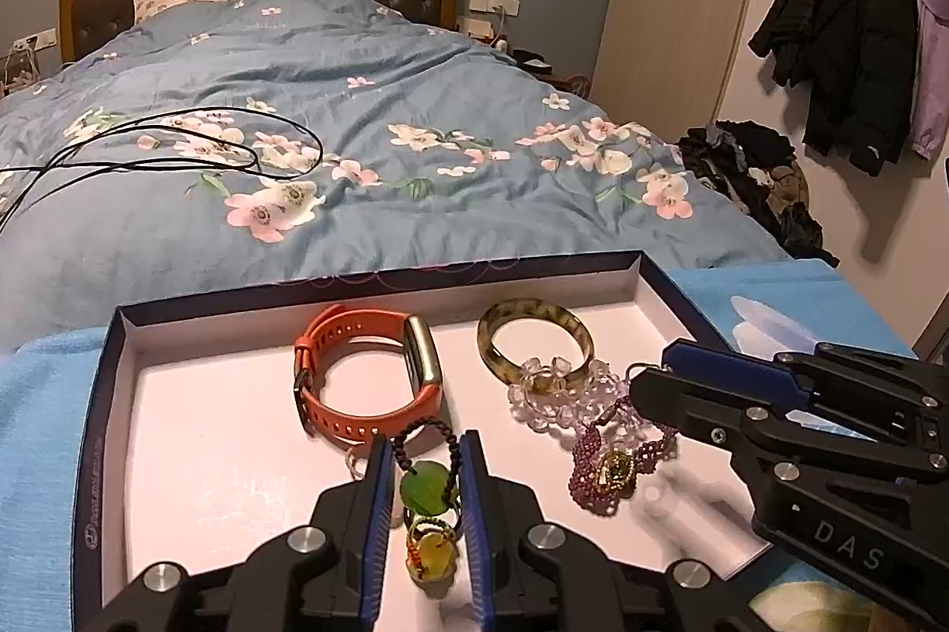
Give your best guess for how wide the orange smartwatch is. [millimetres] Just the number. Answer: 60
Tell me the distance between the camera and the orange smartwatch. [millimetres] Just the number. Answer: 224
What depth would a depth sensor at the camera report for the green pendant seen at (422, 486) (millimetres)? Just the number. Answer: 121
